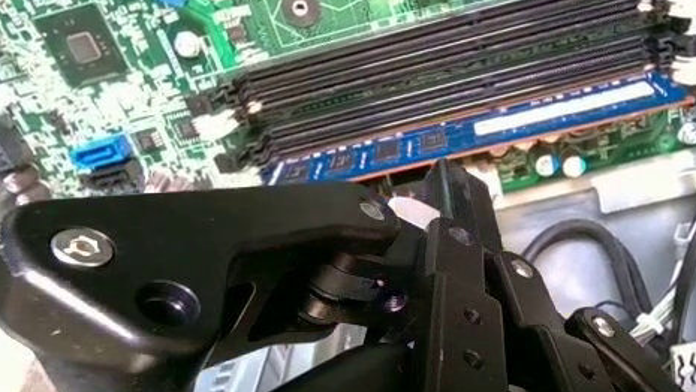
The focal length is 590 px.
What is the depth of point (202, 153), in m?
0.208
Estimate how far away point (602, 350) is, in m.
0.111
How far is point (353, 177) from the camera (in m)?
0.178
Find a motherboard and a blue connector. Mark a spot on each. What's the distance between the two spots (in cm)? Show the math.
Motherboard: at (171, 21), depth ~ 18.6 cm
Blue connector: at (111, 150), depth ~ 19.8 cm
Offset across the image ~ 4.7 cm
Depth offset = 19.8 - 18.6 = 1.2 cm
Distance = sqrt(offset across the image**2 + depth offset**2) = sqrt(4.7**2 + 1.2**2) = 4.9 cm
